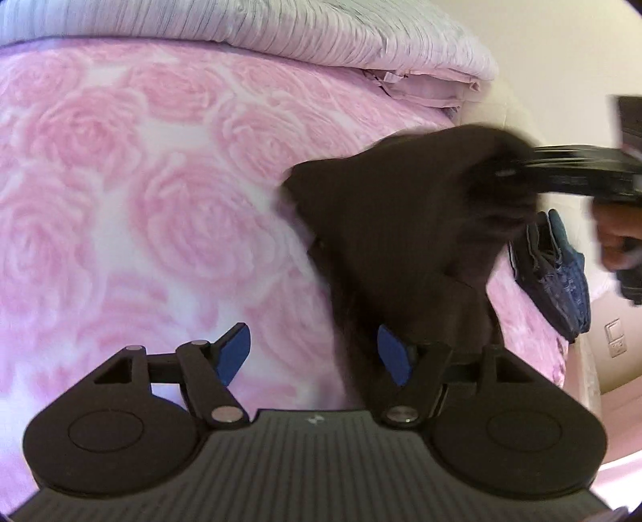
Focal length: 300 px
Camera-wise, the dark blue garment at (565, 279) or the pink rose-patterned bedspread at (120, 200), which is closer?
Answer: pink rose-patterned bedspread
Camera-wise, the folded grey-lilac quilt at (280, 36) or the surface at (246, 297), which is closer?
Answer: surface at (246, 297)
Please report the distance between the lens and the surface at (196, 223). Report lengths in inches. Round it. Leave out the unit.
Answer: 8
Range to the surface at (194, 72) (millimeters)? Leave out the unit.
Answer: 289
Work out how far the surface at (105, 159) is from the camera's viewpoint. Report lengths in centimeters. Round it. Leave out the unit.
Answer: 19
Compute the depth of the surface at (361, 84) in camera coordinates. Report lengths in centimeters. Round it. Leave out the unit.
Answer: 55
